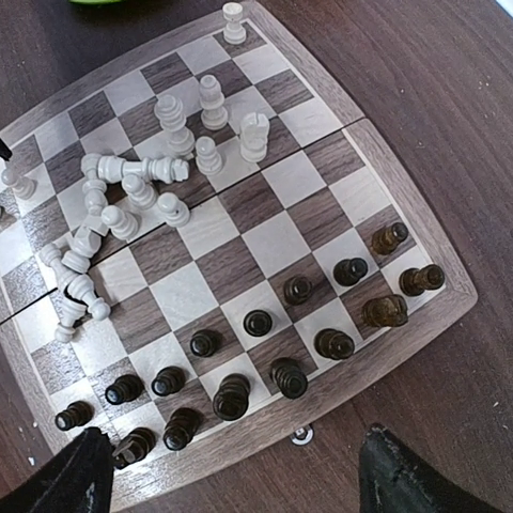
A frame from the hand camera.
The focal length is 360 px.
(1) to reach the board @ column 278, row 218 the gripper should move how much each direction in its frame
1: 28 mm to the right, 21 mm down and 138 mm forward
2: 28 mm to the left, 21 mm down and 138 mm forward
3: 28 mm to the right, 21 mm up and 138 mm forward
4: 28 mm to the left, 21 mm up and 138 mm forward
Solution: 3
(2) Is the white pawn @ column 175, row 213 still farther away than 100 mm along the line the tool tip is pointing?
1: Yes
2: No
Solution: 1
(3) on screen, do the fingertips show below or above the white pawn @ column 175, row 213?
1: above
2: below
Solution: 2
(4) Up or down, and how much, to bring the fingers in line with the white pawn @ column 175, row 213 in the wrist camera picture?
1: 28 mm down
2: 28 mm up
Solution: 2
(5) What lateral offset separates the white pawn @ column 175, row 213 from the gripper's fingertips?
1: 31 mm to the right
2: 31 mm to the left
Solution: 2
